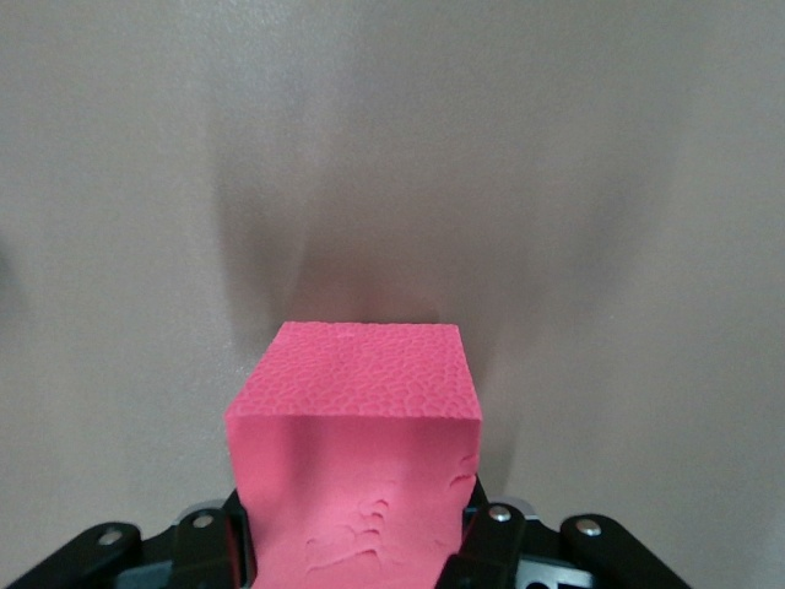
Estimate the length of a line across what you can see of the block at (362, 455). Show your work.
Actual span ≈ 5.9 cm
Edge pixels: (231, 455), (477, 455)
Span in the image = 477 − 231 = 246 px
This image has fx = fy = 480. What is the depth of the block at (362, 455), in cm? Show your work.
Depth = focal length × actual span ÷ span in the image = 480 × 5.9 ÷ 246 = 11.5 cm
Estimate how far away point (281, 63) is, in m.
0.138
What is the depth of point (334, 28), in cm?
13.6
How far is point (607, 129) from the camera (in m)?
0.149
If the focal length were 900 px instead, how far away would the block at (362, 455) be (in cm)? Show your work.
Depth = focal length × actual span ÷ span in the image = 900 × 5.9 ÷ 246 = 21.6 cm
